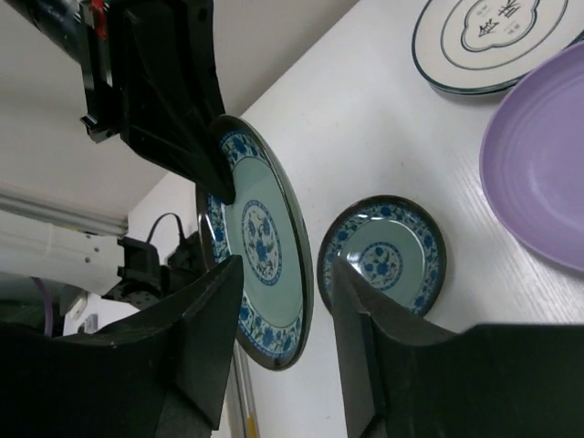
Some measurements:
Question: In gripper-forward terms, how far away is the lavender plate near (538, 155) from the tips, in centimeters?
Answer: 15.7 cm

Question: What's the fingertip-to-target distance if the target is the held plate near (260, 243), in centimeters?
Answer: 8.2 cm

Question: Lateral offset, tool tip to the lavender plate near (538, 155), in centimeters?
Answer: 21.0 cm right

